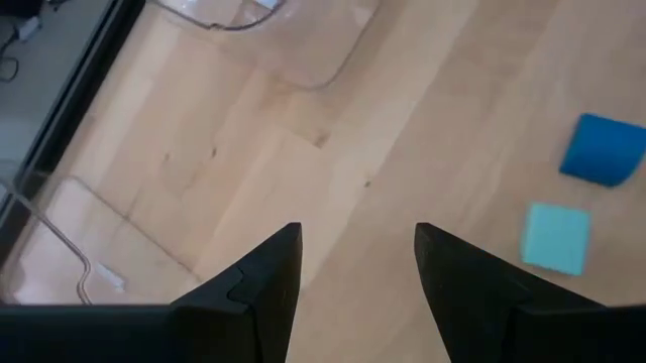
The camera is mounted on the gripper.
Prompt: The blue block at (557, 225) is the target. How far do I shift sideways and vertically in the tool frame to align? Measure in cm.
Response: Shift 12.3 cm right and 3.0 cm down.

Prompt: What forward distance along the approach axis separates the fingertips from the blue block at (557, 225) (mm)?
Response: 71 mm in the pointing direction.

